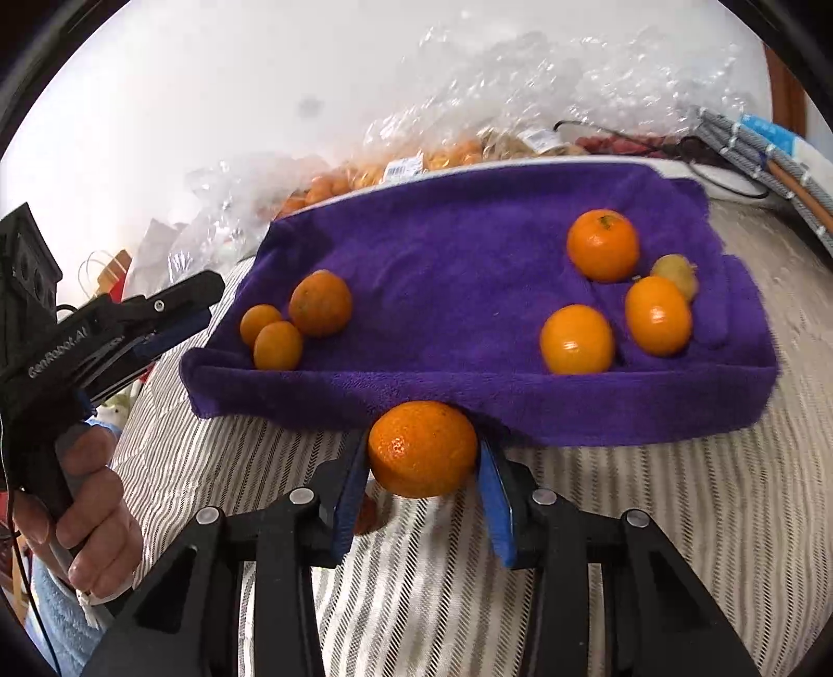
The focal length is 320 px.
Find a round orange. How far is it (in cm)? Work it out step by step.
Location: (423, 445)
Endpoints: (368, 449), (477, 449)
Span in pixels = 477 - 368 = 109 px
Physical span: about 3.7 cm
Depth = focal length * physical span / span in pixels = 320 * 3.7 / 109 = 10.9 cm
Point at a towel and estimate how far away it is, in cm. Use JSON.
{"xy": [455, 266], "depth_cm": 20.9}
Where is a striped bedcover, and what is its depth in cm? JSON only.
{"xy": [420, 598], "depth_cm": 9.8}
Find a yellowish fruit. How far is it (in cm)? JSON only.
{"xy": [672, 266], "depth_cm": 11.9}
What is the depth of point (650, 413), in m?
0.09
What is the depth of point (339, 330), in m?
0.20
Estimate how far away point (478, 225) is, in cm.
23.4
